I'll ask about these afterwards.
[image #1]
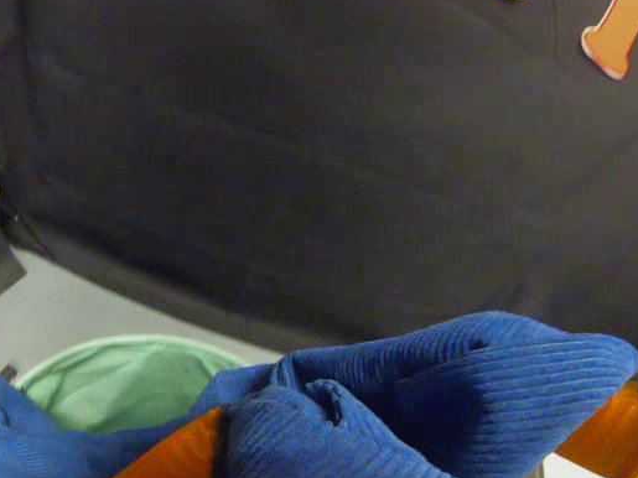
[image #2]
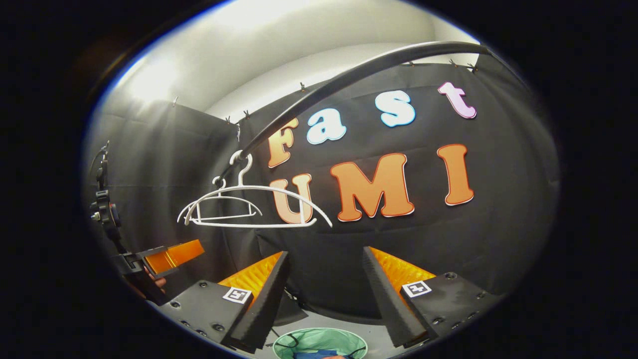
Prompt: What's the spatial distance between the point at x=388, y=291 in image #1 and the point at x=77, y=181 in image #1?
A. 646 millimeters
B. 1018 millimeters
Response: A.

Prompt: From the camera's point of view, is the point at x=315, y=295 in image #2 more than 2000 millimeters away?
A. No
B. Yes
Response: A.

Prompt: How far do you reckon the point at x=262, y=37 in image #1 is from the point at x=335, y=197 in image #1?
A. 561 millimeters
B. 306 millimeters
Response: B.

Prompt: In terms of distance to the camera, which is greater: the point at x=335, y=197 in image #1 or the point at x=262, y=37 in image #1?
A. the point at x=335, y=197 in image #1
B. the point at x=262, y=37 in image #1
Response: A.

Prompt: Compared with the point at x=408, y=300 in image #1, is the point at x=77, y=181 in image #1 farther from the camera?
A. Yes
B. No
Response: B.

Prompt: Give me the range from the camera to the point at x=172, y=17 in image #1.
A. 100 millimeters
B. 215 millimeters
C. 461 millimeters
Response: C.

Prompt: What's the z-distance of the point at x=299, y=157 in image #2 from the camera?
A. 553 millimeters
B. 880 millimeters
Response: B.

